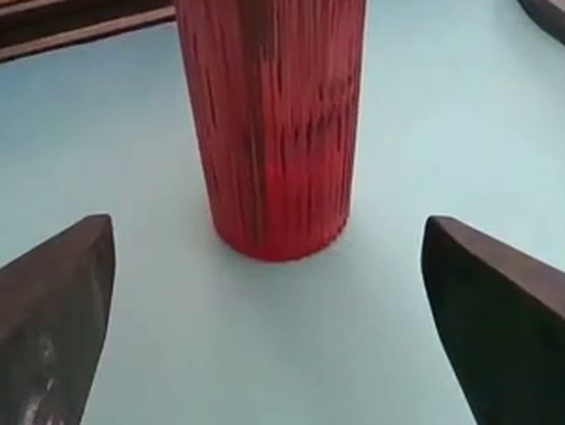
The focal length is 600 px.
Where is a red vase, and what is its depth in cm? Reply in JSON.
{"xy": [267, 67], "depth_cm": 16.0}
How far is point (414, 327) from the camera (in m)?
0.187
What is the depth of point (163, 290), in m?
0.206
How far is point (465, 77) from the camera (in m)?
0.265
